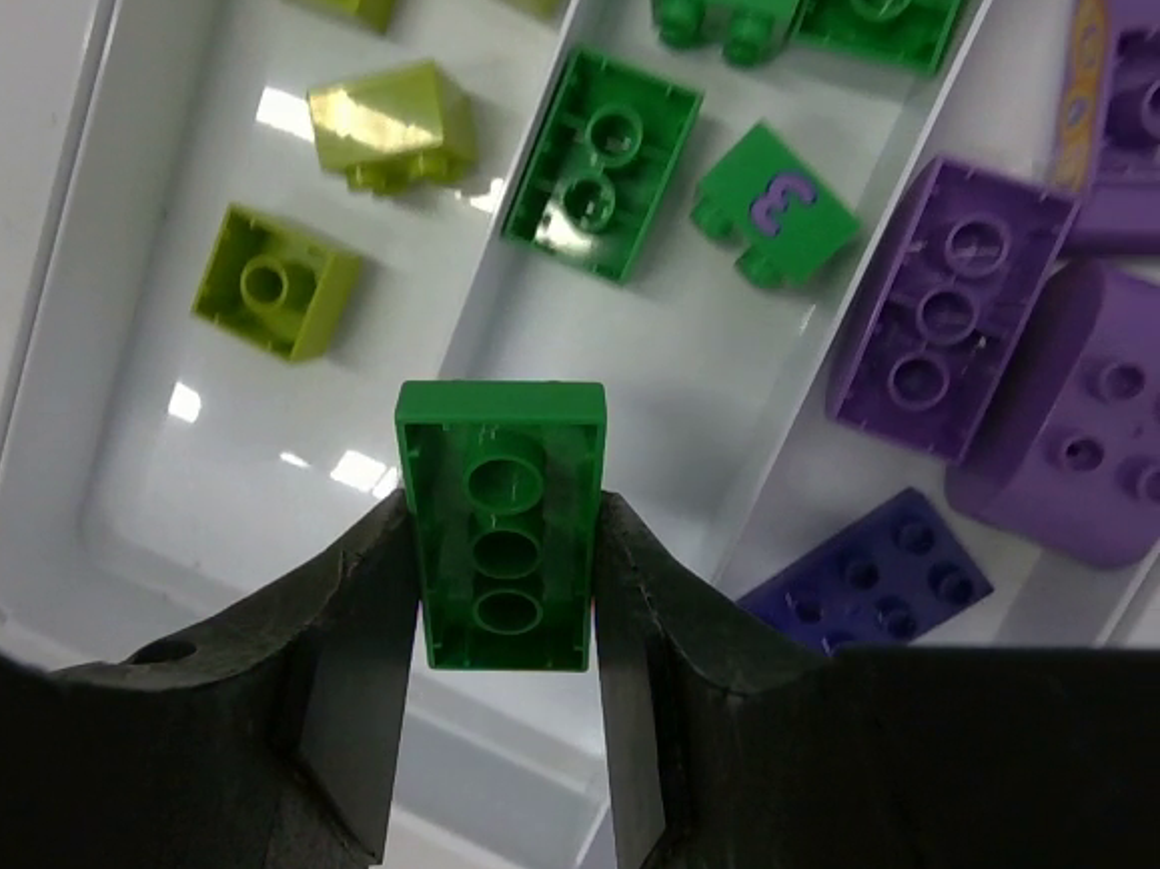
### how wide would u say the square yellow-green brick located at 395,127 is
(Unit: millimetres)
Around 39 mm

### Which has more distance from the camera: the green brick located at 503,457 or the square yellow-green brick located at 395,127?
The square yellow-green brick

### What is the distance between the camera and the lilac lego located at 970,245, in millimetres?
Around 175 mm

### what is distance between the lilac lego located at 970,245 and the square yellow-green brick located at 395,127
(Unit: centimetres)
Around 13.3 cm

